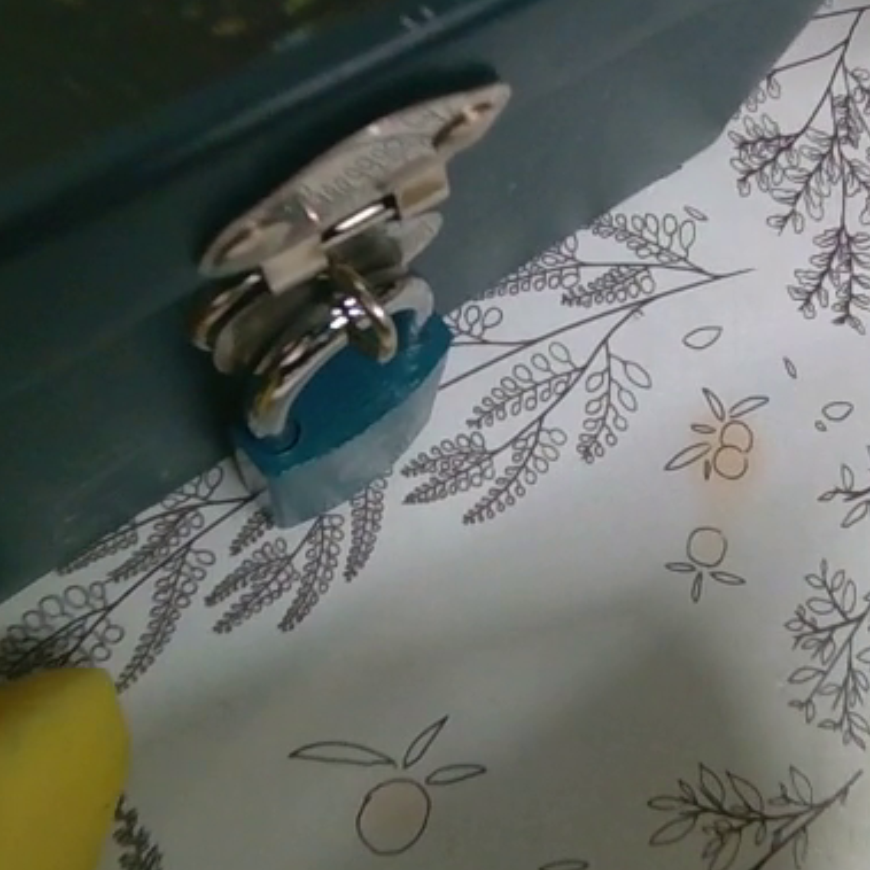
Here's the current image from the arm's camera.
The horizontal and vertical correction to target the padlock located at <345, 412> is 2 cm to the left and 3 cm up.
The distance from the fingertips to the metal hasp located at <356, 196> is 6 cm.
